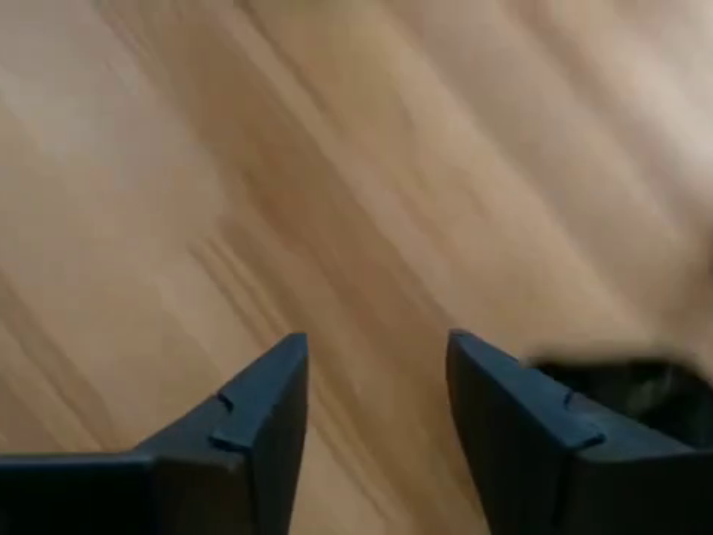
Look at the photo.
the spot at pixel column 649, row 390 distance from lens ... 19.1 centimeters.
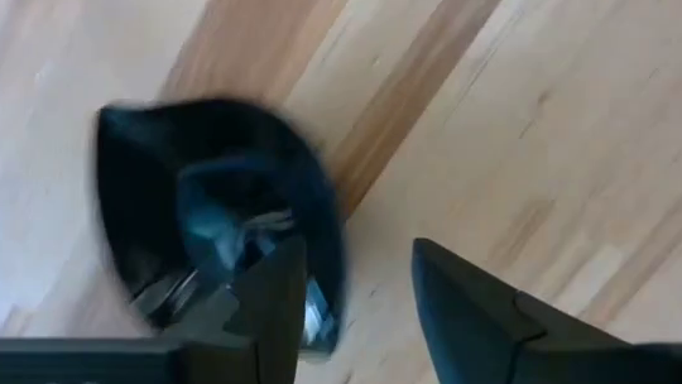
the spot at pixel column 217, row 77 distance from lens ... 14.9 centimeters.
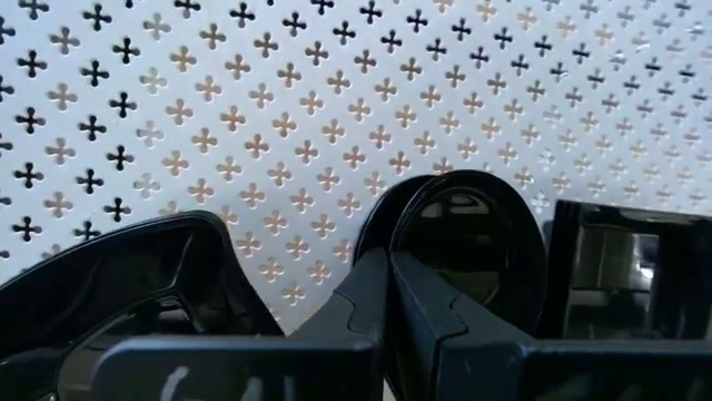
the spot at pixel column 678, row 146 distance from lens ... 14.2 centimeters.
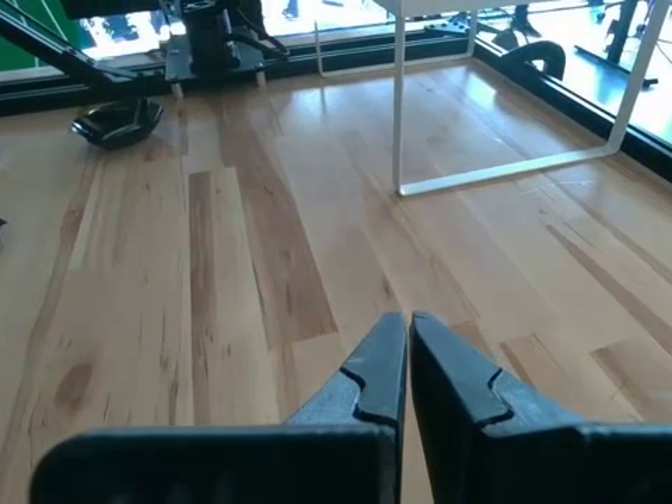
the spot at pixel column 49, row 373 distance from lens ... 27.4 centimeters.
